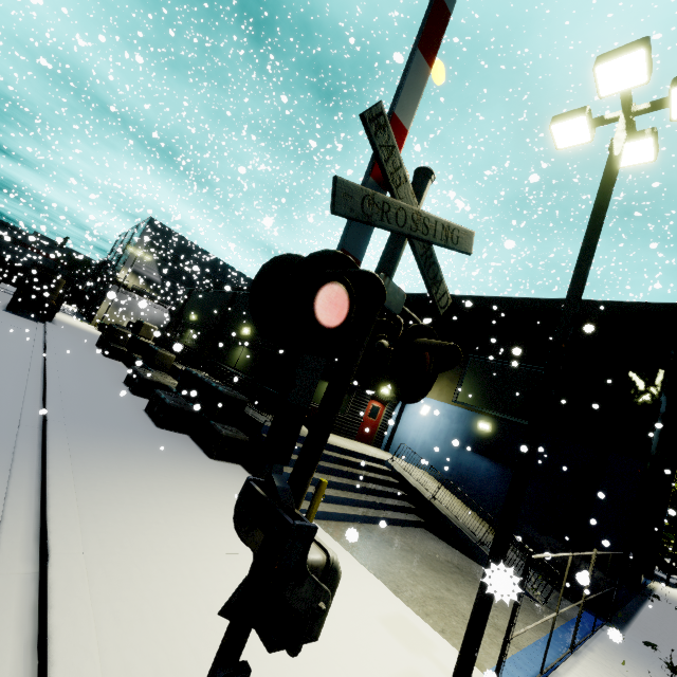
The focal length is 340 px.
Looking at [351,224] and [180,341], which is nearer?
[351,224]

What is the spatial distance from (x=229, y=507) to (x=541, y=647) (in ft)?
23.0

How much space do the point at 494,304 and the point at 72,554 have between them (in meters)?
17.3

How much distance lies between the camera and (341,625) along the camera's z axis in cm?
478

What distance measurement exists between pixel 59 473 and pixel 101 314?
1658 inches

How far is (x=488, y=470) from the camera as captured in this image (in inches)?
585

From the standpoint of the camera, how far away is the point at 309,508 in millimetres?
7332

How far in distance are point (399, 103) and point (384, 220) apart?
1058 millimetres

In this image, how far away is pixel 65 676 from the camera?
271cm

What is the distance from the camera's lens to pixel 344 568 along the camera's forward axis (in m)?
6.49

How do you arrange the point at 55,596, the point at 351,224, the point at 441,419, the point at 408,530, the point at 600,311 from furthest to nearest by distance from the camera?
the point at 441,419 > the point at 600,311 > the point at 408,530 > the point at 55,596 > the point at 351,224

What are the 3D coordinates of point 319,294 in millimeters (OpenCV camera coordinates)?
(-126, -298, 2299)

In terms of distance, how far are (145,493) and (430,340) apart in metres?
6.06

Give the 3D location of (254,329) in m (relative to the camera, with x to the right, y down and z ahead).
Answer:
(-4.18, -0.45, 16.81)

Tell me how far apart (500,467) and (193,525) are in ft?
43.1

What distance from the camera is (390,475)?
13.9 metres

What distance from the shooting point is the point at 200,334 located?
2169 cm

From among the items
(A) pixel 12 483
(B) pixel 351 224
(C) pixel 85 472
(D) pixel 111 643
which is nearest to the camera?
(B) pixel 351 224

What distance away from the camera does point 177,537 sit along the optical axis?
5227 mm

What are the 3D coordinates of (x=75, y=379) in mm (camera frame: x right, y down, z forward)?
(-9507, 1473, 12242)

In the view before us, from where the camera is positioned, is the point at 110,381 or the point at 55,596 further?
the point at 110,381

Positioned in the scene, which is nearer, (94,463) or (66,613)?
(66,613)

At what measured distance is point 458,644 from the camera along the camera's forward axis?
19.0 feet
